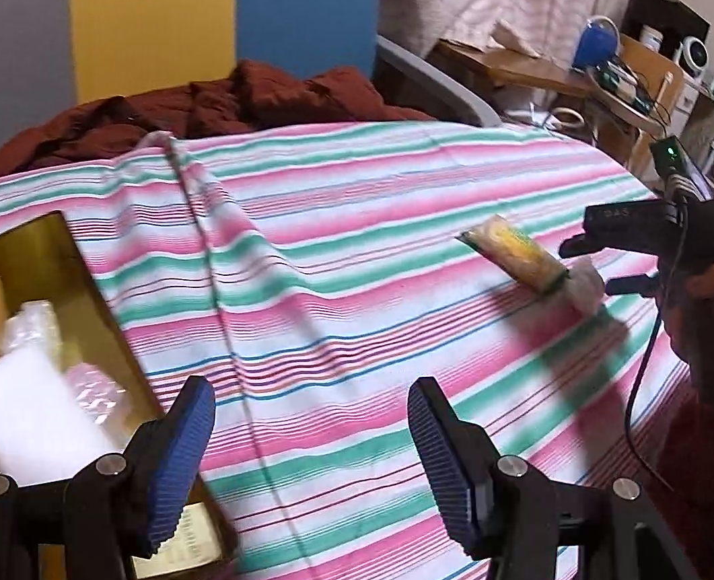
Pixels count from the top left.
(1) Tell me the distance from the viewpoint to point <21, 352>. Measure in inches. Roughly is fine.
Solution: About 6 inches.
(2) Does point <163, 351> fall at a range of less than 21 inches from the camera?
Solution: yes
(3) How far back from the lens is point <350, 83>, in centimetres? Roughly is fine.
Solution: 54 centimetres, roughly.
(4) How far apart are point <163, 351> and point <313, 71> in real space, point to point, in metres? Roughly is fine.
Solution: 0.88 metres or so.
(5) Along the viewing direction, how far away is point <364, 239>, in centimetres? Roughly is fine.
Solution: Close to 37 centimetres.
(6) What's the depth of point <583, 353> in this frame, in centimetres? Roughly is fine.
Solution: Around 32 centimetres.
